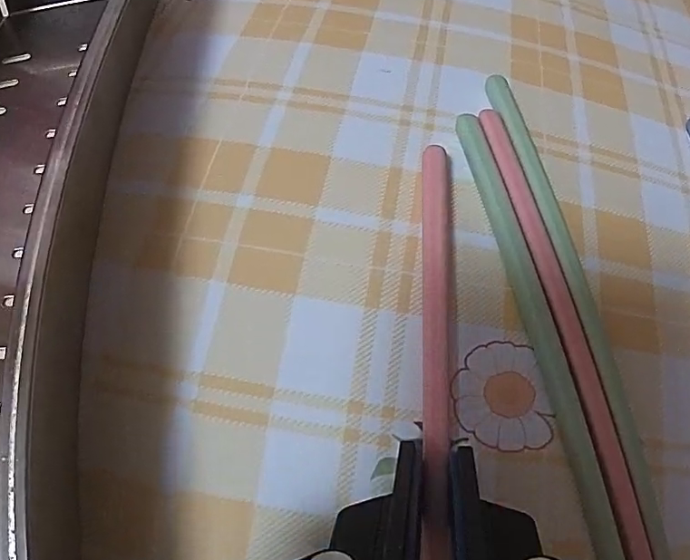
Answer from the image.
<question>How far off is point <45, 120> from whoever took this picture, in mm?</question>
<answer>I'd estimate 178 mm.</answer>
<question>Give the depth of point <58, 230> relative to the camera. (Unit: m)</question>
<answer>Its depth is about 0.12 m.</answer>
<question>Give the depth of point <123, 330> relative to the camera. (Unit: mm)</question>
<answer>Maybe 143 mm.</answer>
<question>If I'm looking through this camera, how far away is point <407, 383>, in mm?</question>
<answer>Roughly 139 mm from the viewpoint.</answer>
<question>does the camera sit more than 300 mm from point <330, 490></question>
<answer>No.</answer>
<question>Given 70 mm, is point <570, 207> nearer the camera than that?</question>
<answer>No.</answer>
